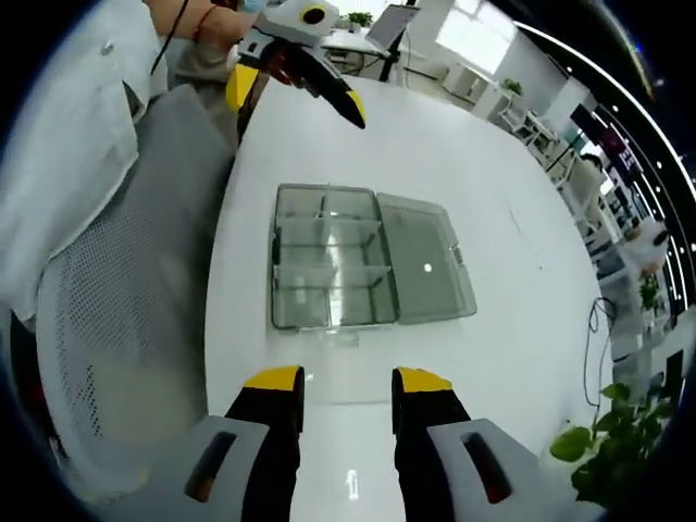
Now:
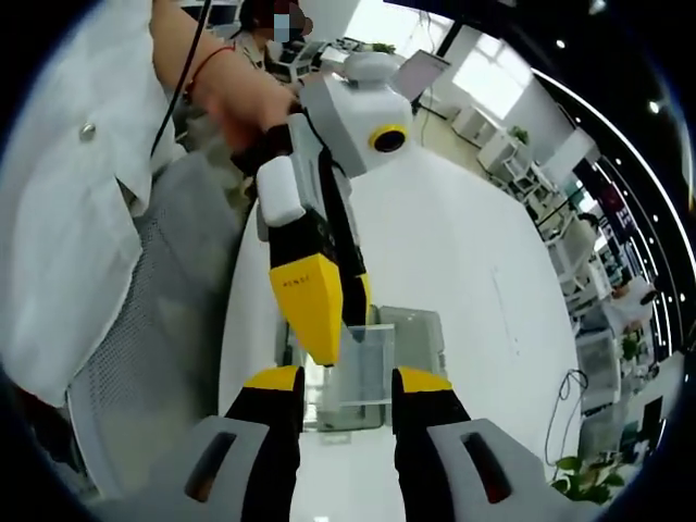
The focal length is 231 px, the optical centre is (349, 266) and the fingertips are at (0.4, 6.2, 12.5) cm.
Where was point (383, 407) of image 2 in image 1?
[395, 297]
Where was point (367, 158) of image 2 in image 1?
[306, 29]
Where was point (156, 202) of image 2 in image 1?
[151, 120]
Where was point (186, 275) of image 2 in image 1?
[176, 204]
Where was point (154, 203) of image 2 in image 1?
[150, 121]
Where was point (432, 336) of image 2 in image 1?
[442, 230]
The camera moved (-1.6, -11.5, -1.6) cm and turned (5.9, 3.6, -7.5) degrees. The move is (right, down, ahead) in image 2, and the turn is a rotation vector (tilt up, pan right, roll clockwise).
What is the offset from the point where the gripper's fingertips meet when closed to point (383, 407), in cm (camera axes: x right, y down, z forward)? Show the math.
Same point in image 1: (395, 297)
Lens distortion: too large to triangulate
Depth by eye ≈ 23.5 cm
Right of the camera ≈ 4.1 cm
Down from the camera ≈ 16.8 cm
Offset = (right, down, depth) − fingertips = (4.1, 16.8, 23.5) − (0.4, 6.2, 12.5) = (3.7, 10.6, 11.0) cm
Between the fingers? no
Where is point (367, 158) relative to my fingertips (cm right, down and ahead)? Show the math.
Same point in image 1: (306, 29)
Lens distortion: too large to triangulate
Depth by eye ≈ 15.0 cm
Right of the camera ≈ 1.3 cm
Down from the camera ≈ -7.6 cm
Offset = (right, down, depth) − fingertips = (1.3, -7.6, 15.0) − (0.4, 6.2, 12.5) = (0.9, -13.8, 2.5) cm
Between the fingers? no
